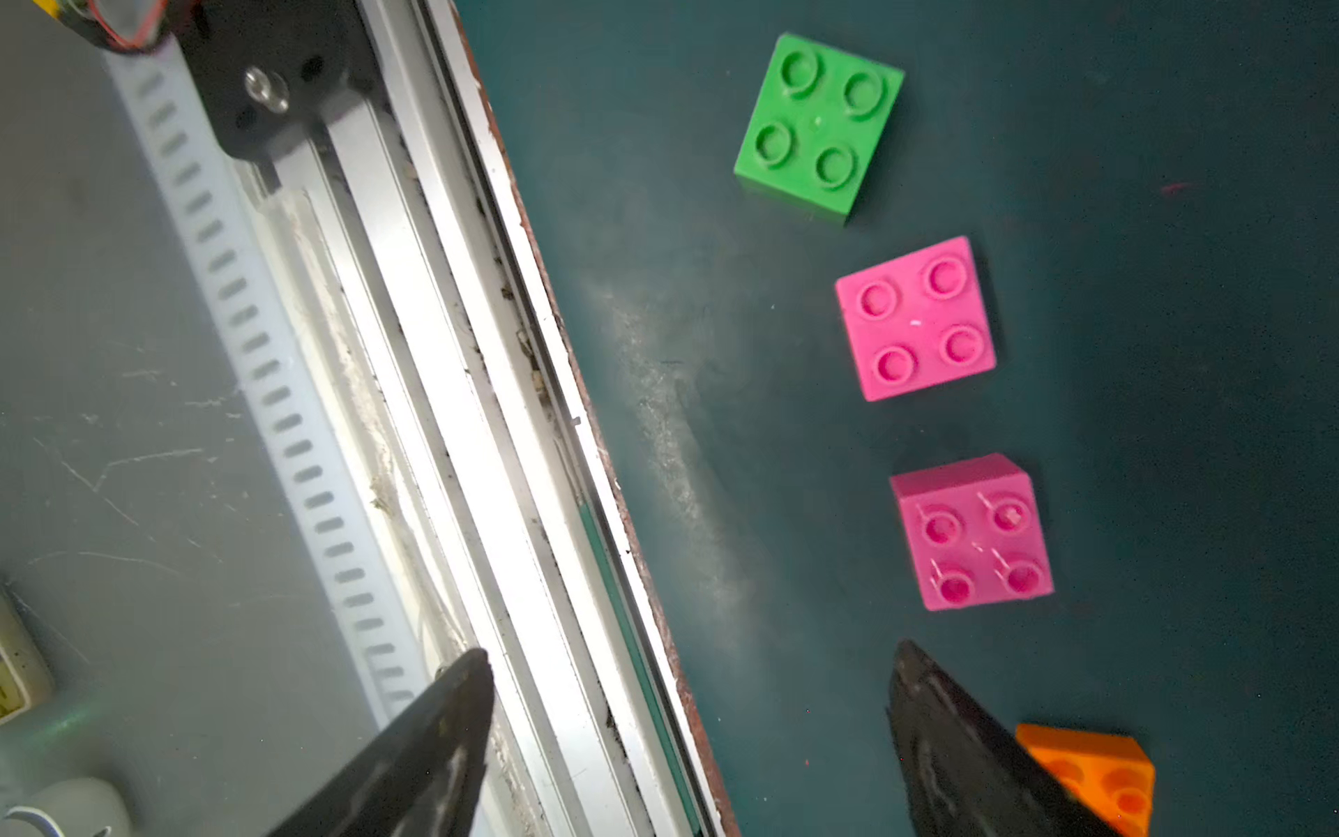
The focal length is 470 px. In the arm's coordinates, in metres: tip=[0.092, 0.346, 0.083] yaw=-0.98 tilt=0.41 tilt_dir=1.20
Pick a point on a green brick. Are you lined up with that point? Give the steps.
Green brick: at (818, 124)
Where the gripper would land: (735, 546)
Gap right in the picture ~ 0.021 m
Gap up in the picture ~ 0.114 m
Picture right, in the arm's axes = (cos(yaw), sin(yaw)) = (cos(-0.98), sin(-0.98)) = (0.557, -0.830)
Picture up, in the arm's axes = (-sin(yaw), cos(yaw)) = (0.830, 0.557)
Move = gap right * picture right + gap up * picture up = 0.021 * (0.557, -0.830) + 0.114 * (0.830, 0.557) = (0.106, 0.046) m
New position = tip + move = (0.092, 0.346) + (0.106, 0.046) = (0.198, 0.392) m
Distance to move = sqrt(0.106**2 + 0.046**2) = 0.116 m
Lined up (within 0.02 m)? 0.116 >= 0.02, so no
